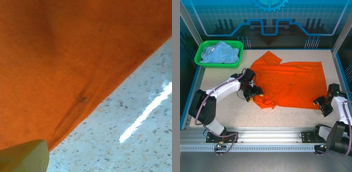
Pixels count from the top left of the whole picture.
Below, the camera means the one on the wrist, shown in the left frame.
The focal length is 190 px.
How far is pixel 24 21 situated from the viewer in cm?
12.7

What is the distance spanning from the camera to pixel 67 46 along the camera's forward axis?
126 mm

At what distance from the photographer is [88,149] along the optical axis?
0.546 feet

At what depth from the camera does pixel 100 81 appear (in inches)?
5.12

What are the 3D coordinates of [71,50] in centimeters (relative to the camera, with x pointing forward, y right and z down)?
(12.6, -1.0, -2.3)

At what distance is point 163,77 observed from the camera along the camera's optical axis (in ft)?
0.377

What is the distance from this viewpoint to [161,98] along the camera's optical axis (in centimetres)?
12.2

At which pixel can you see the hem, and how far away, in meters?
[53,33], 0.124 meters

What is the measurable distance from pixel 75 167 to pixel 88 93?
85mm

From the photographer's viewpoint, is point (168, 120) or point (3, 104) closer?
point (168, 120)

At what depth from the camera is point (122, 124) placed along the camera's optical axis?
143 millimetres

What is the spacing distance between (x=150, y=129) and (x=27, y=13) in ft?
0.382

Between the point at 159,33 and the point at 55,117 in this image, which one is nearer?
the point at 159,33

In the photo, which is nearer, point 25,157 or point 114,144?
point 25,157

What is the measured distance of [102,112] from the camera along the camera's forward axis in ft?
0.469

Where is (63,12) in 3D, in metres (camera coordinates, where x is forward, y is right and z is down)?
(0.116, -0.014, -0.045)

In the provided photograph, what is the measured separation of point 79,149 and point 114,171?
0.038 meters
